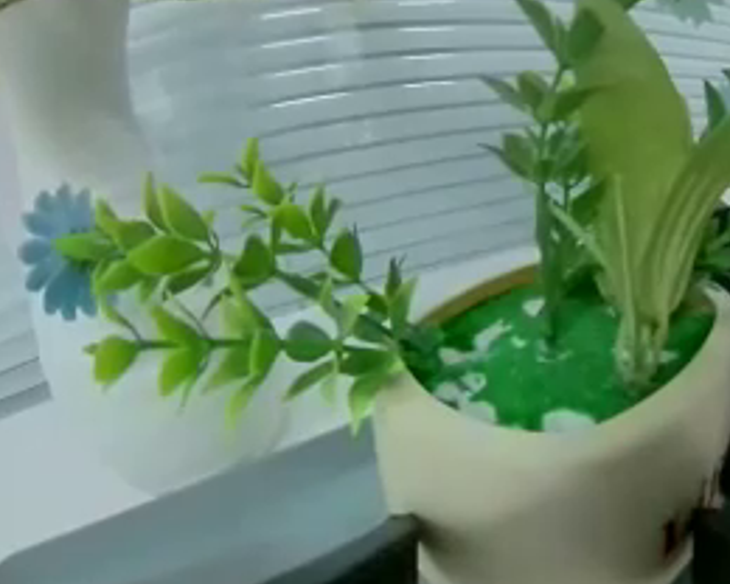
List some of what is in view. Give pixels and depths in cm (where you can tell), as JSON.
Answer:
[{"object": "white vase", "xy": [77, 172]}, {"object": "cream pot", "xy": [557, 487], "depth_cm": 6.4}]

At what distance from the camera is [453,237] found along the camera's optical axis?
0.38 metres

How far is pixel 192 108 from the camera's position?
12.49 inches

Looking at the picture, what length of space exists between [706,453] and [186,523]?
0.19 m

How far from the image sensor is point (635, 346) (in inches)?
2.95

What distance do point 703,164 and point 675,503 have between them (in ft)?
0.23

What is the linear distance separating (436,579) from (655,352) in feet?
0.26

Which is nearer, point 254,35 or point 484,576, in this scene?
point 484,576

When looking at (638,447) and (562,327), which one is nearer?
(638,447)

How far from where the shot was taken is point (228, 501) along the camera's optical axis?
17.5 centimetres

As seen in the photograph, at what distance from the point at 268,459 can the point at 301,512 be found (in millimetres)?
36

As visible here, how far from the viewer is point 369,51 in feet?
1.04

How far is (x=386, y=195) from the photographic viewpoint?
36.3 cm

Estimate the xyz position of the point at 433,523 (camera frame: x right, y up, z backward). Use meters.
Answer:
(0.012, -0.050, -0.085)

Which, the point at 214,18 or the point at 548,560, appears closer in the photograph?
the point at 548,560

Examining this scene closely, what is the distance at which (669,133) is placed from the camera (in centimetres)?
6.1

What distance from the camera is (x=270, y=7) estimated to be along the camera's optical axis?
0.30m

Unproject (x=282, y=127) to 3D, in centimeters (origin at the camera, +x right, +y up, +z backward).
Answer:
(-6.7, 12.2, -33.3)
